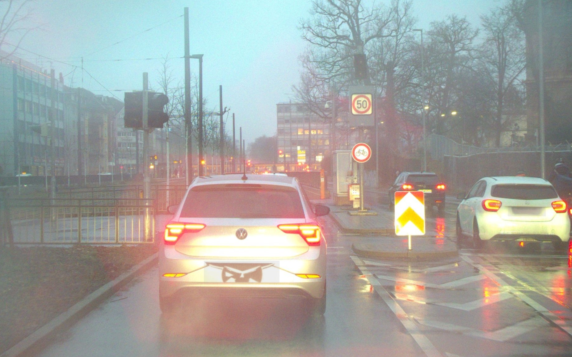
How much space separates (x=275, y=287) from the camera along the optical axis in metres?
9.92

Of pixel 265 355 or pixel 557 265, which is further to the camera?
pixel 557 265

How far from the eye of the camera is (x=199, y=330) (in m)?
9.68

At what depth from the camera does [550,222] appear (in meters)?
19.4

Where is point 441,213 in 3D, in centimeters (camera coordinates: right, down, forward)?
(268, 61, 1824)

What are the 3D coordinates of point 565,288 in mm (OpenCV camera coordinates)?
(5160, 2008, 19494)

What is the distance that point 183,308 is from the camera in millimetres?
9884

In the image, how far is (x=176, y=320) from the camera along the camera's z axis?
9777mm

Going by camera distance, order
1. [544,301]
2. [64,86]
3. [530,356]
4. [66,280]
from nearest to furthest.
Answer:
1. [66,280]
2. [530,356]
3. [544,301]
4. [64,86]

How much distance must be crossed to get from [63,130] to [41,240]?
39.9 ft

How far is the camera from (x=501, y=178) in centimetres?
1813

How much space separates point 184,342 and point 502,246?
9.62 metres

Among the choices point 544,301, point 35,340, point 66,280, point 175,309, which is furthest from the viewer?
point 544,301

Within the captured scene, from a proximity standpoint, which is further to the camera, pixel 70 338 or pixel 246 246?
pixel 246 246

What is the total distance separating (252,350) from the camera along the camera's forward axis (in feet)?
32.2

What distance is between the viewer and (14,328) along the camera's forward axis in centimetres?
930

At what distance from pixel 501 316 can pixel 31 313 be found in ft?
32.7

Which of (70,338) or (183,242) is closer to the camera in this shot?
(70,338)

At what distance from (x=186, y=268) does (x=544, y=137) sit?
11.4 metres

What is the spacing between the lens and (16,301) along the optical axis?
11.0 metres

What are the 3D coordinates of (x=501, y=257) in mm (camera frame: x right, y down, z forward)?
(3679, 1335, 18074)

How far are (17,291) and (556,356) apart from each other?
965cm

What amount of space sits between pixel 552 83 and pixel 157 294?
1176 centimetres
